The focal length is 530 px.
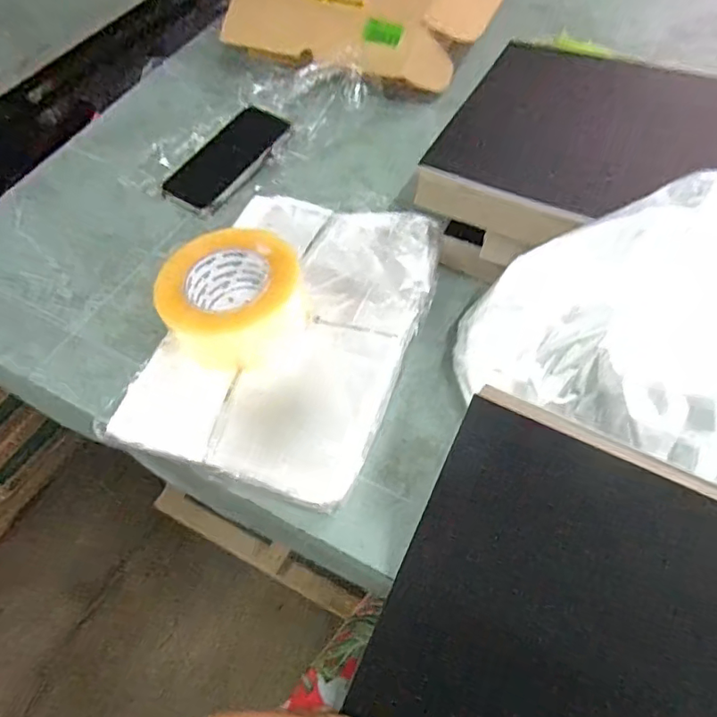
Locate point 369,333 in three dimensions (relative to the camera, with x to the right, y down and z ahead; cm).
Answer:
(1.1, -1.9, 51.5)

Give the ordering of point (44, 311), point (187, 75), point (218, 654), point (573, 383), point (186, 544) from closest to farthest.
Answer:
point (573, 383) → point (44, 311) → point (187, 75) → point (218, 654) → point (186, 544)

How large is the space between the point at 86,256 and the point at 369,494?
1.460 ft

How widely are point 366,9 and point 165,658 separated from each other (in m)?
1.33

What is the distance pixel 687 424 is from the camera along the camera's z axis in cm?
36.5

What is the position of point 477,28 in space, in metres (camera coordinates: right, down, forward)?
(0.155, -0.412, 0.773)

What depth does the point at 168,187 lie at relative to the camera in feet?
2.29

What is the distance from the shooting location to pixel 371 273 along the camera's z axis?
0.57 meters

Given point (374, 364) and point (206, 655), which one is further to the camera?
point (206, 655)

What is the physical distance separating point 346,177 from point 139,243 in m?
0.26

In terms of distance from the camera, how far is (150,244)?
64.2cm

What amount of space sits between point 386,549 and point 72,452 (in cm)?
130.8

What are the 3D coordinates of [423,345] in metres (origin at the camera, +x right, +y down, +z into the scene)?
(0.065, -0.008, 0.537)

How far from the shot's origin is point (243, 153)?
71.4 centimetres

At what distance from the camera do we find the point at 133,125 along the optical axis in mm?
794

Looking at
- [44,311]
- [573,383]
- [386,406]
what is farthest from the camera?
[44,311]

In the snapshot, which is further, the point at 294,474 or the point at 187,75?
the point at 187,75

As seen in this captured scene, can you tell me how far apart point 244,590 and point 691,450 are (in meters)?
1.15

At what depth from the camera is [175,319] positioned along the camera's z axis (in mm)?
512

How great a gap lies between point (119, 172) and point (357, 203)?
12.91 inches

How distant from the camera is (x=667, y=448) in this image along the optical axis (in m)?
0.37

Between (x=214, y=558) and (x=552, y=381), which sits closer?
(x=552, y=381)

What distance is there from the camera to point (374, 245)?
584 mm
